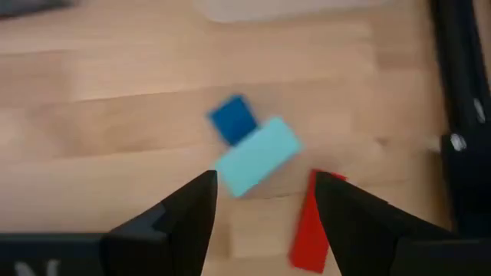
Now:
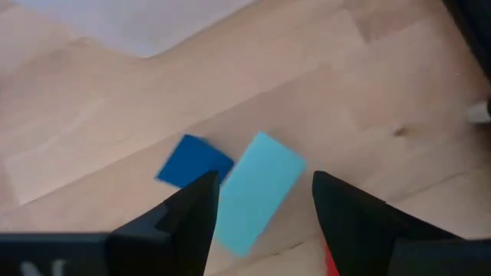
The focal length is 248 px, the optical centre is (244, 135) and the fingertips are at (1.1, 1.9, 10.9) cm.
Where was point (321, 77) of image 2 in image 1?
[336, 85]
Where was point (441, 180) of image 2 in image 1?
[395, 180]
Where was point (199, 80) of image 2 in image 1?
[249, 54]
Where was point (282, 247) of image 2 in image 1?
[272, 194]
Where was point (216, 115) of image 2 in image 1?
[254, 84]
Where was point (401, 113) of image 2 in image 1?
[382, 129]
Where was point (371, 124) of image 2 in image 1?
[359, 130]
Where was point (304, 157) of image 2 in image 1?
[301, 141]
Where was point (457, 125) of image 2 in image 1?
[417, 148]
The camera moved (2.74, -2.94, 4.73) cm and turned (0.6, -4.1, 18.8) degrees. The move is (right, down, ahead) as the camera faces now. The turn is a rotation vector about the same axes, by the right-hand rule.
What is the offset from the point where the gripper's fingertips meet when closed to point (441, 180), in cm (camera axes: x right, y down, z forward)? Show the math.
Same point in image 1: (395, 180)
Lens distortion: small
Without the rotation = (395, 180) rotated by (-0.6, 4.1, -18.8) degrees = (428, 128)
Parallax in y = 128 − 180 = -52 px
Pixels from centre = 128 − 135 = -7 px
Depth = (focal length × move down − pixels from centre × move ahead) / parallax = (248 × (-2.94) − (-7) × 4.73) / (-52) = (-729.12 − (-33.11)) / (-52) = -696.01 / (-52) = 13.4 cm
Right of the camera ≈ 10.8 cm
Down from the camera ≈ 2.5 cm
From the fingertips = (right, down, depth) − fingertips = (10.8, 2.5, 13.4) − (1.1, 1.9, 10.9) = (9.7, 0.6, 2.5) cm
If I closed now, would that point be between the fingertips? no
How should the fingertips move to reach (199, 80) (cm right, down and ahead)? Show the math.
Same point in image 1: (249, 54)
Lens distortion: small
Without the rotation = (249, 54) rotated by (-0.6, 4.1, -18.8) degrees = (241, 57)
Parallax in x = 241 − 199 = 42 px
Pixels from centre = 241 − 244 = -3 px
Depth = (focal length × move right − pixels from centre × move ahead) / parallax = (248 × 2.74 − (-3) × 4.73) / 42 = (679.52 − (-14.19)) / 42 = 693.71 / 42 = 16.5 cm
Right of the camera = (x − centre x) × depth / focal length = (199 − 244) × 16.5 / 248 = -3.0 cm
Down from the camera = (y − centre y) × depth / focal length = (80 − 135) × 16.5 / 248 = -3.7 cm
From the fingertips = (right, down, depth) − fingertips = (-3.0, -3.7, 16.5) − (1.1, 1.9, 10.9) = (-4.1, -5.6, 5.6) cm
If I closed now, would that point be between the fingertips? no
